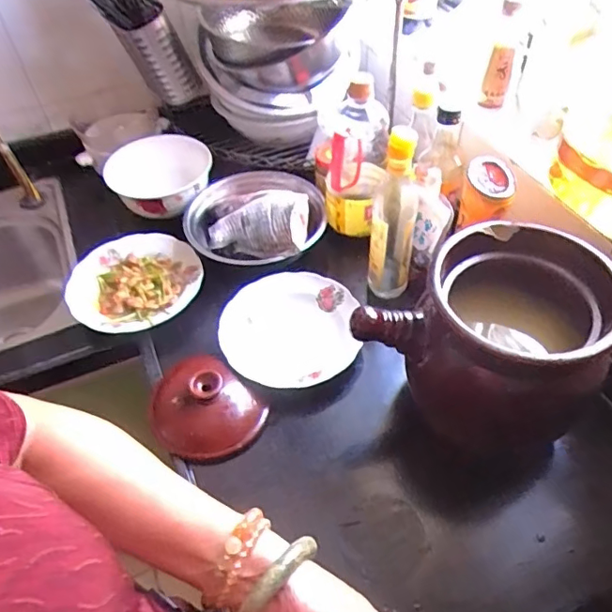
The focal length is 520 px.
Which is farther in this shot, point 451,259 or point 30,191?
point 30,191

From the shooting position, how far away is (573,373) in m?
0.494

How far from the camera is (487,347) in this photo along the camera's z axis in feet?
1.578

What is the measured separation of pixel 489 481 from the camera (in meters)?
0.643

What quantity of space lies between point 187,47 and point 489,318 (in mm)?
750

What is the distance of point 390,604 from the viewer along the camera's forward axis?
0.539 m

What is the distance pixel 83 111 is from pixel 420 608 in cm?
111.0

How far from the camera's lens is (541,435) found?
0.600 meters

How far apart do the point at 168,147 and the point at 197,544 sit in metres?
0.794

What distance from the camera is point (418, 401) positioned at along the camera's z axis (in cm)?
61.3

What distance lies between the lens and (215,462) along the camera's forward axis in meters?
0.644

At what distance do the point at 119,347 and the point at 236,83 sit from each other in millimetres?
484

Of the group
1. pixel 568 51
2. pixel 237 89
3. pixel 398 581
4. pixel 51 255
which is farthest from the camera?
pixel 51 255

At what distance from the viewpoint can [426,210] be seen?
29.36 inches

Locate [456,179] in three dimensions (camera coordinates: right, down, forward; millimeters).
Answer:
(214, -179, 745)

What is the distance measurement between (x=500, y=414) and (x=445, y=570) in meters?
0.180

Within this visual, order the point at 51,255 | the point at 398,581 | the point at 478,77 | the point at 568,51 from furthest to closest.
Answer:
the point at 51,255
the point at 478,77
the point at 568,51
the point at 398,581

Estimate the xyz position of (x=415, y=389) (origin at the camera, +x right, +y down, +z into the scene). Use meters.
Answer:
(0.126, 0.096, 0.603)

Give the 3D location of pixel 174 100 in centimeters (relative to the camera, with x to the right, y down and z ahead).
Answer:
(-26.6, -41.4, 106.5)

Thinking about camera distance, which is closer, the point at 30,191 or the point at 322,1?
the point at 322,1

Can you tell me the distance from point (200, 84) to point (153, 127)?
0.132m

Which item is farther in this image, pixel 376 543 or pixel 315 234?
pixel 315 234

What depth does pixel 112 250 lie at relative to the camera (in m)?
0.884
